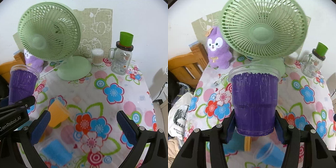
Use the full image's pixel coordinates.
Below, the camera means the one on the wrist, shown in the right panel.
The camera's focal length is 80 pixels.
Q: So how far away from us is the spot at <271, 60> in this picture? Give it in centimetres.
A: roughly 37.8 centimetres
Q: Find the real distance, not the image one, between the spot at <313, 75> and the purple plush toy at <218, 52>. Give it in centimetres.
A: roughly 47.1 centimetres
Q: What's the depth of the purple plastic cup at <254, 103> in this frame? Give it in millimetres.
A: roughly 83 millimetres
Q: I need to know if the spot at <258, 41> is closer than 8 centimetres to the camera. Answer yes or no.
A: no
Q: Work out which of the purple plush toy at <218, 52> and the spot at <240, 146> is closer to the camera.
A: the spot at <240, 146>
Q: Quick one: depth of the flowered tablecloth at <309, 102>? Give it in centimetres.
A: roughly 26.8 centimetres
